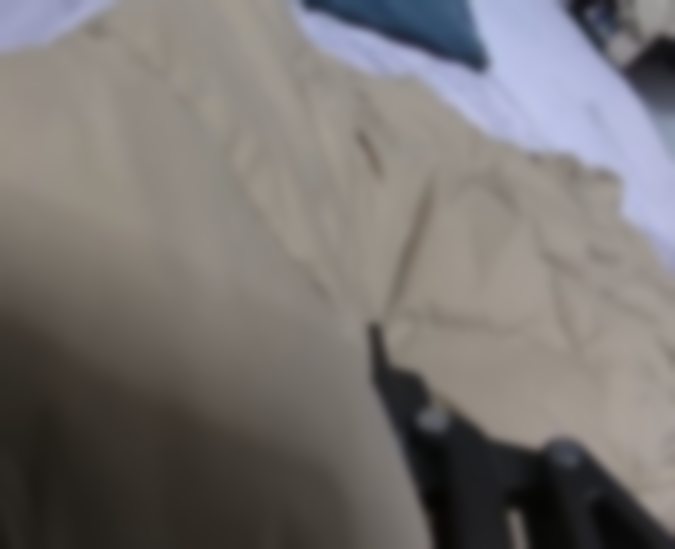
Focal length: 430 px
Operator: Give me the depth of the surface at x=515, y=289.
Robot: 0.200 m
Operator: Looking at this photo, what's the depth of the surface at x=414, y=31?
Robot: 0.409 m
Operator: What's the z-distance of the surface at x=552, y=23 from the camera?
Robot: 0.866 m
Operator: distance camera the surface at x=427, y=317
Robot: 0.177 m
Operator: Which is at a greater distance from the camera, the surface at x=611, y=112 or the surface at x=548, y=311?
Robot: the surface at x=611, y=112
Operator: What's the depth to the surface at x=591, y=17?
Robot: 1.311 m
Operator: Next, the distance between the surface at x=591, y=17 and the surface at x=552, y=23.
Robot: 0.774 m
